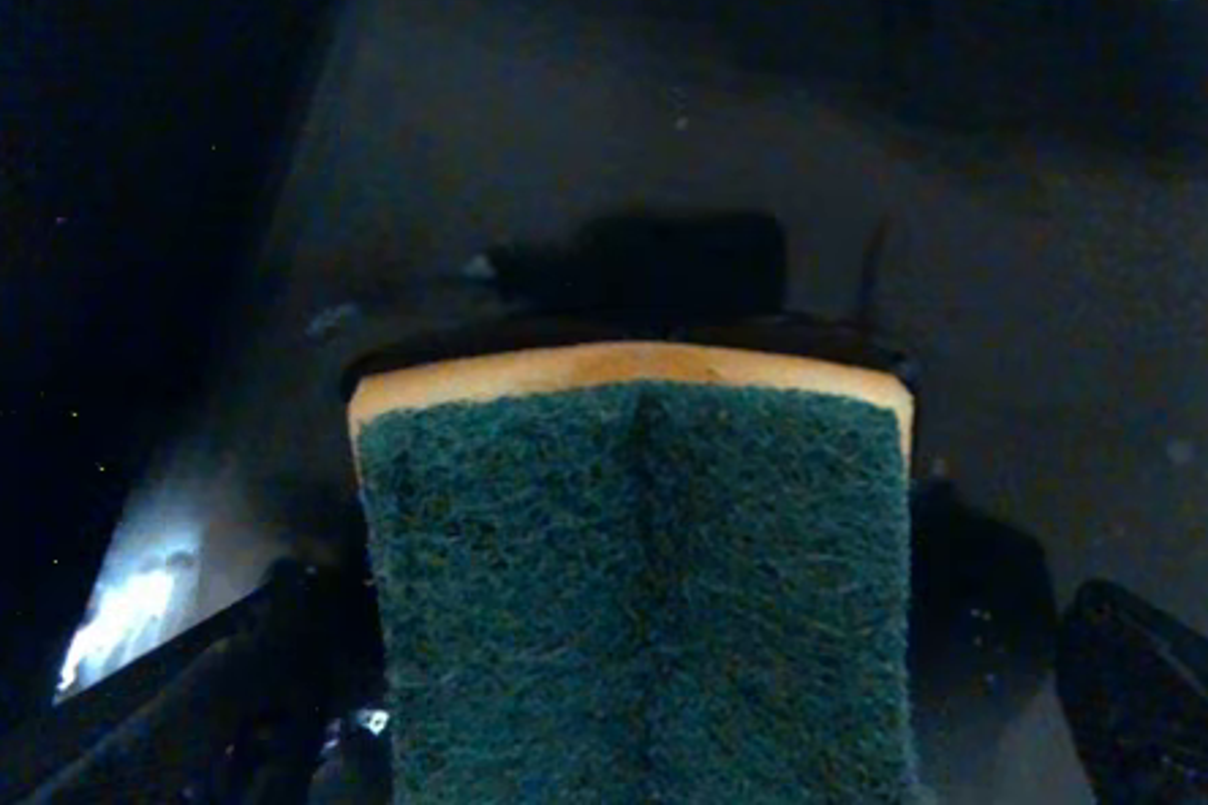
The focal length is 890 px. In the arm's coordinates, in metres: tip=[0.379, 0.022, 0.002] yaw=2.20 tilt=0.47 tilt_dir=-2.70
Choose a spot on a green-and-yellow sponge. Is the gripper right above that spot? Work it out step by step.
Green-and-yellow sponge: at (638, 575)
Spot straight below the gripper: (692, 641)
Gap right in the picture ≈ -0.006 m
Gap up in the picture ≈ 0.011 m
Picture right, in the arm's axes = (cos(yaw), sin(yaw)) = (cos(2.20), sin(2.20)) = (-0.589, 0.808)
Picture up, in the arm's axes = (-sin(yaw), cos(yaw)) = (-0.808, -0.589)
Move = gap right × picture right + gap up × picture up = -0.006 × (-0.589, 0.808) + 0.011 × (-0.808, -0.589) = (-0.005, -0.011) m
Goal = tip + move = (0.379, 0.022) + (-0.005, -0.011) = (0.374, 0.011) m
Distance to move = √((-0.005)² + (-0.011)²) = 0.012 m
Lined up (within 0.02 m)? 0.012 < 0.02, so yes
